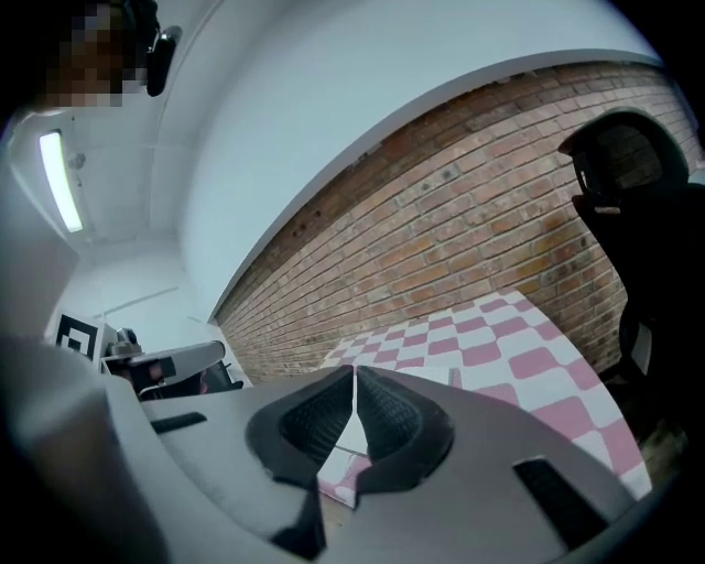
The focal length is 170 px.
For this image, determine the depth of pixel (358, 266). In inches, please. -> 28.0 inches
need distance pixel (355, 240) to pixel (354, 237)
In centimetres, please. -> 1.5 centimetres
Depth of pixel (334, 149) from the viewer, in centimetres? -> 48.7 centimetres
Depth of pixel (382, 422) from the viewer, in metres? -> 0.072 metres
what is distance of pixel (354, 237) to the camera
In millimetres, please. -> 687 millimetres
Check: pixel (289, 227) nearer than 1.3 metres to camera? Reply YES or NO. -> YES
